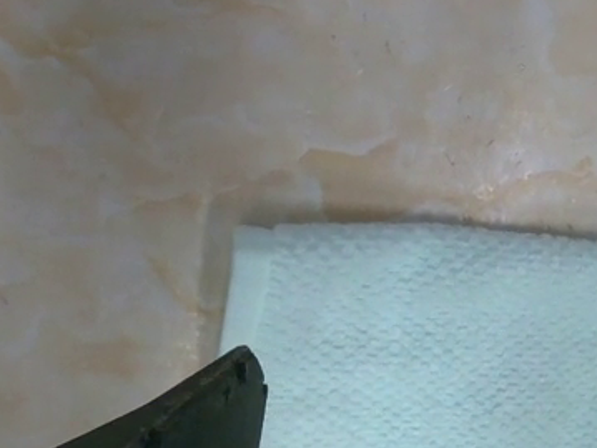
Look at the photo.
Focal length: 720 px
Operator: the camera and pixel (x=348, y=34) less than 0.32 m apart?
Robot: Yes
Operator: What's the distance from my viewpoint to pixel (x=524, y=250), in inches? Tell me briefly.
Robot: Pixel (x=524, y=250) sits 9.7 in from the camera.
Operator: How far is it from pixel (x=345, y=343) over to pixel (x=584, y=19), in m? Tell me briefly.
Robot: The direct distance between pixel (x=345, y=343) and pixel (x=584, y=19) works out to 0.135 m.
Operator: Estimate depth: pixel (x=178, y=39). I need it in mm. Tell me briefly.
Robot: From the viewpoint of this photo, pixel (x=178, y=39) is 219 mm away.
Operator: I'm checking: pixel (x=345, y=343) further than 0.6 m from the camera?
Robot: No
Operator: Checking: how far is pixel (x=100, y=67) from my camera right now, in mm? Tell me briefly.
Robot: Along the camera's viewing axis, pixel (x=100, y=67) is 219 mm out.
